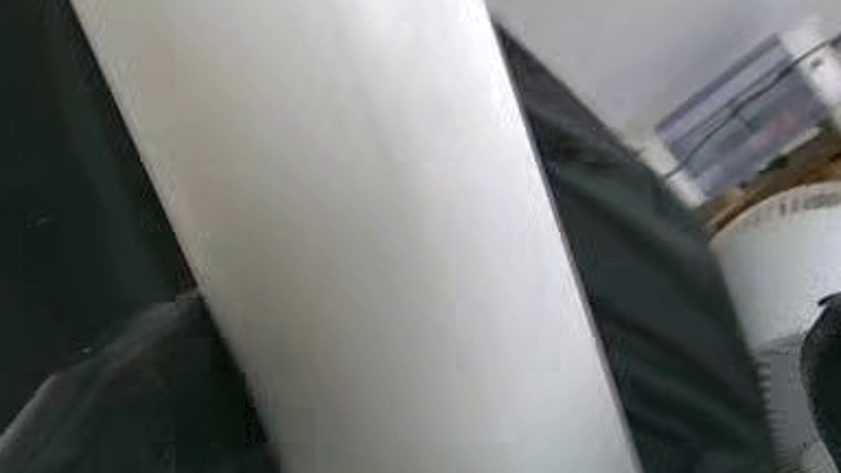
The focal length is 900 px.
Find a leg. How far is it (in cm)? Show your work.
Location: (344, 248)
Endpoints: (221, 329), (546, 193)
Size in pixels = √((546 − 221)² + (329 − 193)²) = 352 px
True size ≈ 3.2 cm
Distance from the camera = focal length × true size / size in pixels = 900 × 3.2 / 352 = 8.2 cm
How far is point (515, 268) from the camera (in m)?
0.079
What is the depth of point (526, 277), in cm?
8.0
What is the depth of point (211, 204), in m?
0.076
